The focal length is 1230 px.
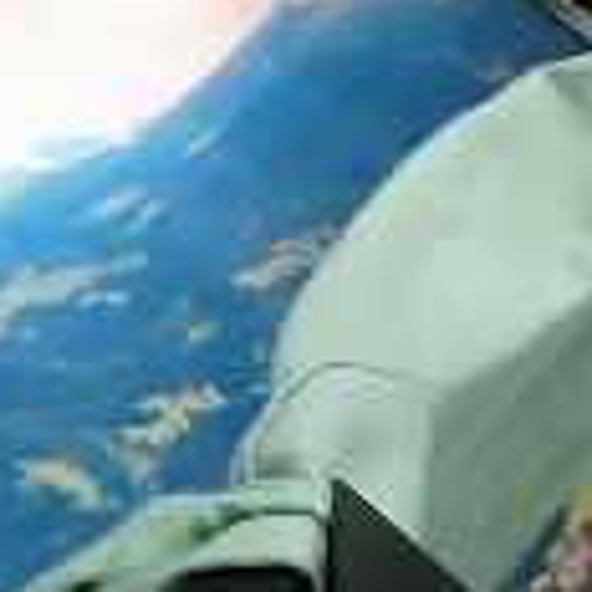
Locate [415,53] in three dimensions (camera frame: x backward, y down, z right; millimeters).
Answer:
(-1146, -225, 111)

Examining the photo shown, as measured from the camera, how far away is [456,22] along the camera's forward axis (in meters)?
1.19

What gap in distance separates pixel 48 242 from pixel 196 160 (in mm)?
153

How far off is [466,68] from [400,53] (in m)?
0.07

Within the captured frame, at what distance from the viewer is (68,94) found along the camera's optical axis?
38.96 inches

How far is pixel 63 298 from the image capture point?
85.1cm

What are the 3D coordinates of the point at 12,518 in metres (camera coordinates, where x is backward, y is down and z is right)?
(-0.730, 0.133, -0.169)

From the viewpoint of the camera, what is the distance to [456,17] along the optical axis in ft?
3.94

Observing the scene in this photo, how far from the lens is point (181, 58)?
3.457ft

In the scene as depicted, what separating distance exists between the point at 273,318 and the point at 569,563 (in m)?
0.27

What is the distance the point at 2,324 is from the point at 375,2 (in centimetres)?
54.2

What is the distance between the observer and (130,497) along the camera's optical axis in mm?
757

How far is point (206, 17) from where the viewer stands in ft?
3.60

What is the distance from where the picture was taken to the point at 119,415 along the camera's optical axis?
79.7 centimetres

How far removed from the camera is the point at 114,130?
976mm

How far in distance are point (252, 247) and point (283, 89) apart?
0.20 metres

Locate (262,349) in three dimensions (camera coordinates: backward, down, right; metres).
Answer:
(-0.863, 0.038, -0.023)

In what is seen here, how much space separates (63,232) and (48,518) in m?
0.24
